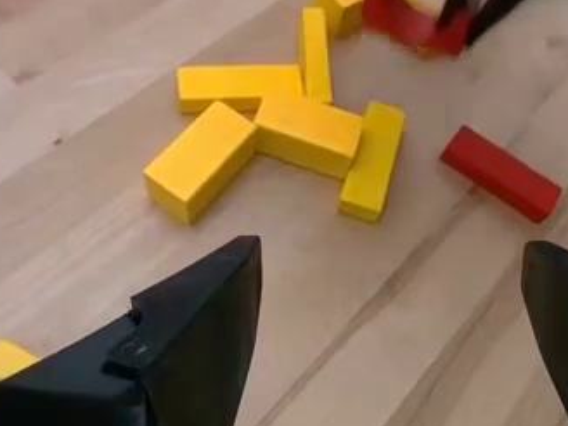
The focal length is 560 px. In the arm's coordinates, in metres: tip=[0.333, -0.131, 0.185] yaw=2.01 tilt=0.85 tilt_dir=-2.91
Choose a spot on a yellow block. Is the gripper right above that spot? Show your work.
Yellow block: at (198, 165)
Spot straight below the gripper: (270, 388)
Error right in the image ≈ -0.047 m
Error up in the image ≈ 0.107 m
Image right, in the arm's axes = (cos(yaw), sin(yaw)) = (cos(2.01), sin(2.01)) = (-0.425, 0.905)
Image up, in the arm's axes = (-sin(yaw), cos(yaw)) = (-0.905, -0.425)
Move = error right × image right + error up × image up = -0.047 × (-0.425, 0.905) + 0.107 × (-0.905, -0.425) = (-0.077, -0.088) m
New position = tip + move = (0.333, -0.131) + (-0.077, -0.088) = (0.256, -0.219) m
Length of the move = √((-0.077)² + (-0.088)²) = 0.117 m
Lined up (within 0.02 m)? 0.117 ≥ 0.02, so no
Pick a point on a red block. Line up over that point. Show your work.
Red block: at (475, 156)
Spot straight below the gripper: (270, 388)
Error right in the image ≈ 0.119 m
Error up in the image ≈ 0.138 m
Image right, in the arm's axes = (cos(yaw), sin(yaw)) = (cos(2.01), sin(2.01)) = (-0.425, 0.905)
Image up, in the arm's axes = (-sin(yaw), cos(yaw)) = (-0.905, -0.425)
Move = error right × image right + error up × image up = 0.119 × (-0.425, 0.905) + 0.138 × (-0.905, -0.425) = (-0.175, 0.049) m
New position = tip + move = (0.333, -0.131) + (-0.175, 0.049) = (0.158, -0.082) m
Length of the move = √((-0.175)² + 0.049²) = 0.182 m
Lined up before the move (within 0.02 m)? 0.182 ≥ 0.02, so no
